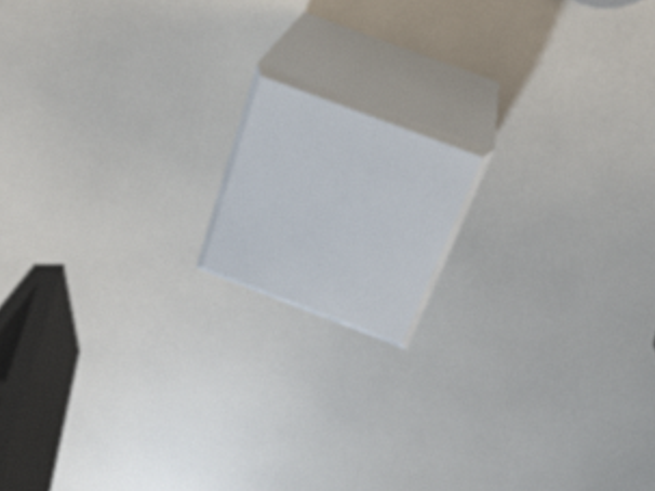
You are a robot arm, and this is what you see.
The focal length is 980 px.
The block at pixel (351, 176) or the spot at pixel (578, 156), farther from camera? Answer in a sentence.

Out of the block at pixel (351, 176) and the spot at pixel (578, 156), the one further from the camera is the spot at pixel (578, 156).

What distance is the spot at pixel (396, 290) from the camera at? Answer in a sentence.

The spot at pixel (396, 290) is at a depth of 0.159 m.

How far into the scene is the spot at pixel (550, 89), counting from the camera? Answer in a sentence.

The distance from the camera to the spot at pixel (550, 89) is 0.179 m.

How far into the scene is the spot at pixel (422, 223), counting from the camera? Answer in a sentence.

From the lens, the spot at pixel (422, 223) is about 0.153 m away.

